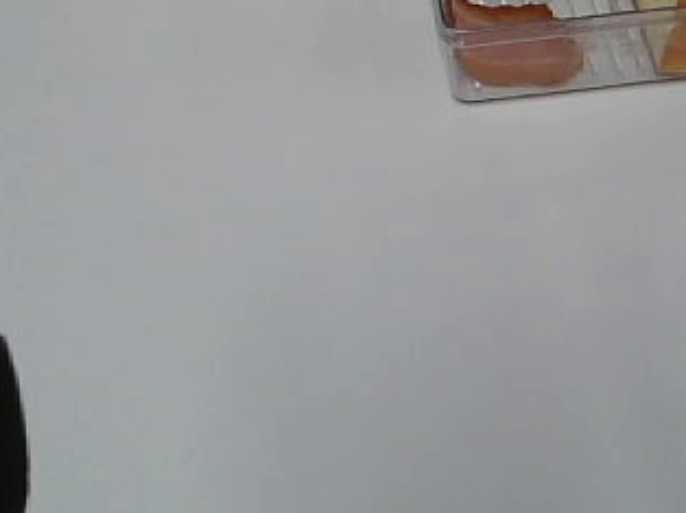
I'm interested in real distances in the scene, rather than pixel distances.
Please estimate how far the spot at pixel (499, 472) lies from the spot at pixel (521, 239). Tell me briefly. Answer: Estimated: 9.7 cm.
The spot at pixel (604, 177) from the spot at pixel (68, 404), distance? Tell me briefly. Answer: approx 22.5 cm
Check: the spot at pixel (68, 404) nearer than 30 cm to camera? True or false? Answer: False.
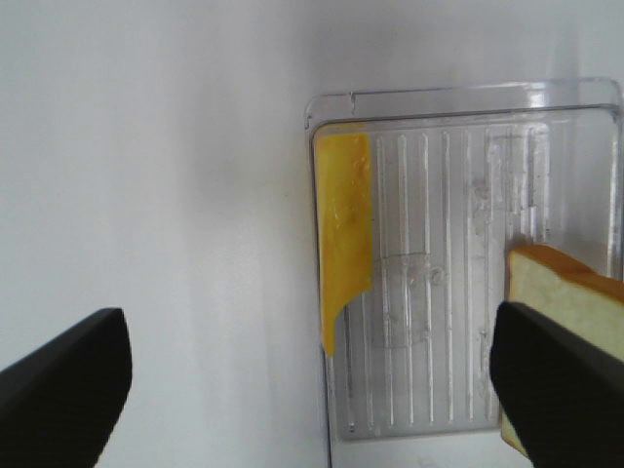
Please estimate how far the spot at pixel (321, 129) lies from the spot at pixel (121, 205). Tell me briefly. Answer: Estimated: 11.0 cm.
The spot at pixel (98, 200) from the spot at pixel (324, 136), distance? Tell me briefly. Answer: approx 12.0 cm
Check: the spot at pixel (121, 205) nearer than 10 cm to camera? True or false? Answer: False.
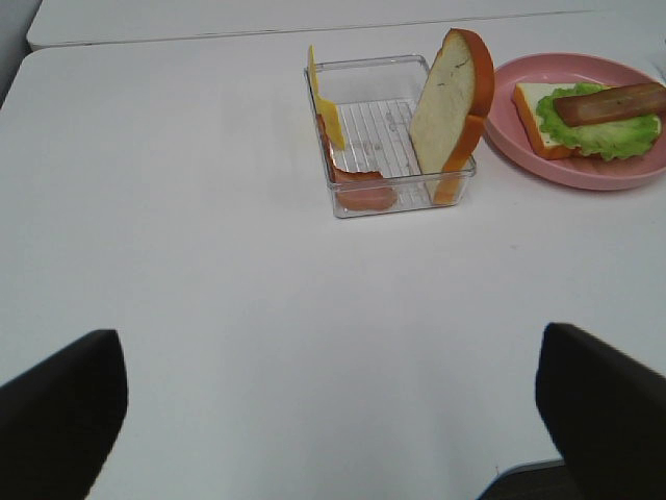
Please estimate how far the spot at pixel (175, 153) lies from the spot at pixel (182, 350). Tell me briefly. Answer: Estimated: 22.8 cm.
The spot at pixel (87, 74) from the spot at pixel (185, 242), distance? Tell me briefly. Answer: approx 30.4 cm
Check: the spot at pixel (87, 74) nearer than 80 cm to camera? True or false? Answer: True.
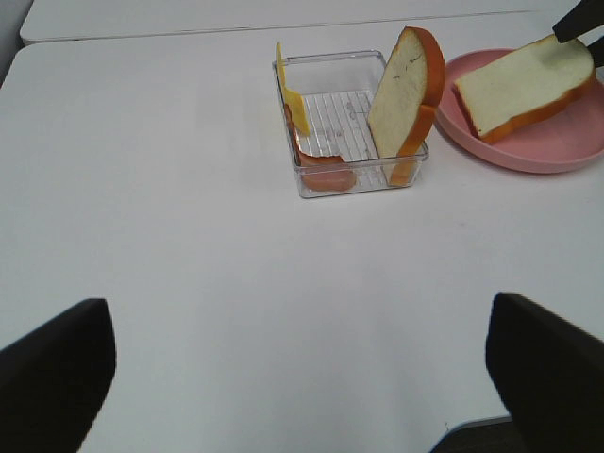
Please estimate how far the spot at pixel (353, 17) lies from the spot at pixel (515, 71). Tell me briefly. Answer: Estimated: 28.1 cm.
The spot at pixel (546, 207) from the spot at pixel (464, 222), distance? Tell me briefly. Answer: approx 9.0 cm
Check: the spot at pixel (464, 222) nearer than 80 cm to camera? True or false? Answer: True.
